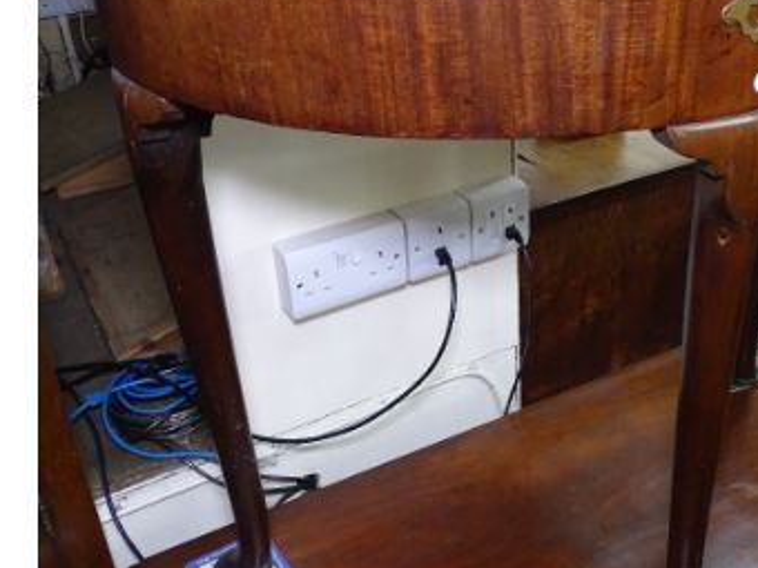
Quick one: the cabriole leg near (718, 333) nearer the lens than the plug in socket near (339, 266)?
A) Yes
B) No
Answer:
A)
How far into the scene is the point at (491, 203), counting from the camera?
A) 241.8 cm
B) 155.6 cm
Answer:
B)
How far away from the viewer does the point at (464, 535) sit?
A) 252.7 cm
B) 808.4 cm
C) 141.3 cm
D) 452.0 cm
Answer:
C)
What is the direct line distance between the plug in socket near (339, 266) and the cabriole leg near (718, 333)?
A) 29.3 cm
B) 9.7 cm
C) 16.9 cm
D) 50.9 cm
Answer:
D)
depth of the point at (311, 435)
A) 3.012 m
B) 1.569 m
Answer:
B)
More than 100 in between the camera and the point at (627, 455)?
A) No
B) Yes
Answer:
A)
